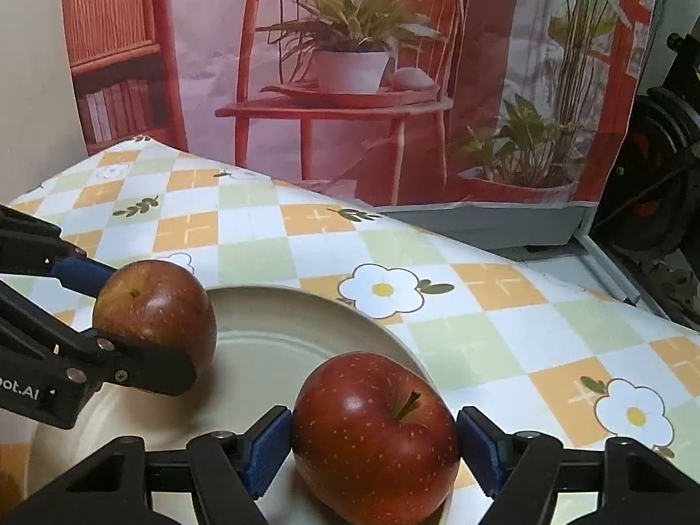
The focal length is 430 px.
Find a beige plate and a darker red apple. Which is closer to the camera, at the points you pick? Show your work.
Beige plate: at (278, 333), depth ~ 23.1 cm
Darker red apple: at (373, 434), depth ~ 11.7 cm
Comparison: 11.7 < 23.1
Answer: darker red apple
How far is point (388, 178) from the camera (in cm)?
87.0
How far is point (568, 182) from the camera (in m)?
0.97
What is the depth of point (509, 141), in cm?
86.9
